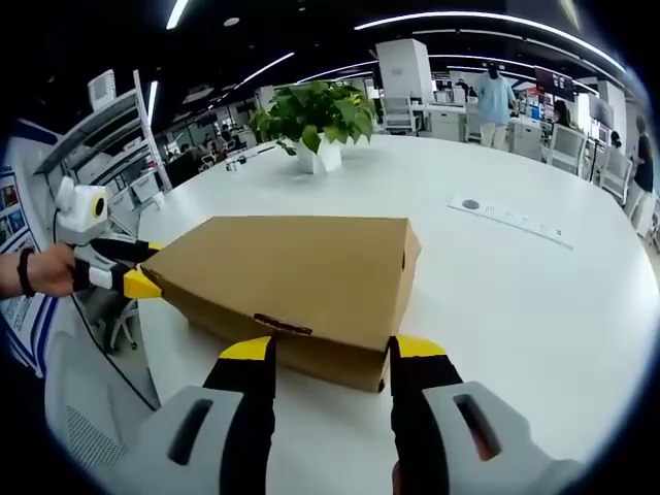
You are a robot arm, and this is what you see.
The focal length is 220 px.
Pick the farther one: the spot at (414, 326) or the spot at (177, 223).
The spot at (177, 223).
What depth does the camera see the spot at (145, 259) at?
21.9 centimetres.
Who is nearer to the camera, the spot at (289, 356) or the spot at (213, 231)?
The spot at (289, 356).
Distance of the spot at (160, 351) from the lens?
22.8 centimetres.
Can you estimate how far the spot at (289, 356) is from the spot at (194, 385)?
18.2 centimetres.
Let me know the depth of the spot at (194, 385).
18.7 centimetres.
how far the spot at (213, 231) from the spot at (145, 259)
11.9 centimetres.
